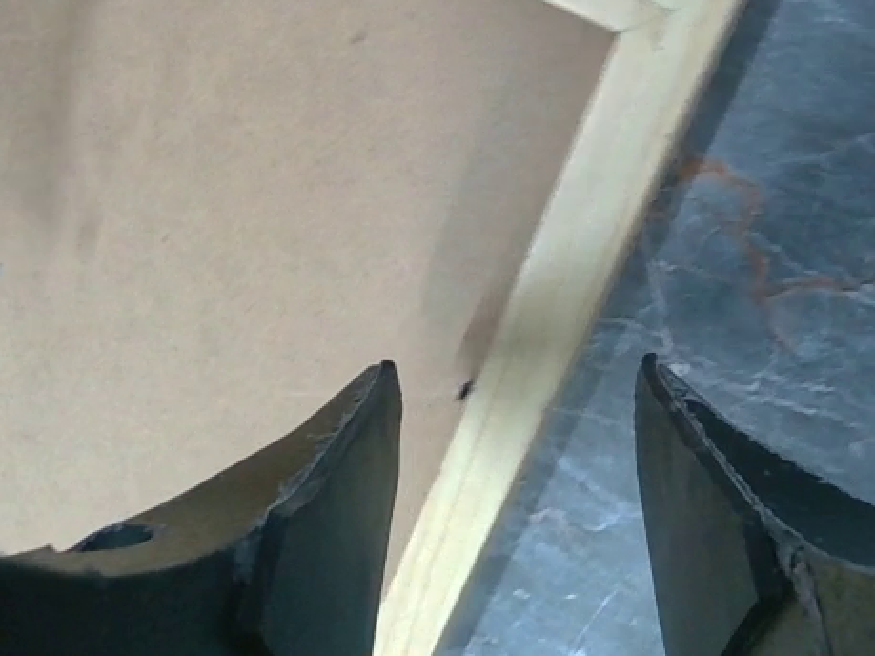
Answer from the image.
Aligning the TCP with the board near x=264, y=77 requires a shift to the left.
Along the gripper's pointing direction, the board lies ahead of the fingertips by 57 millimeters.
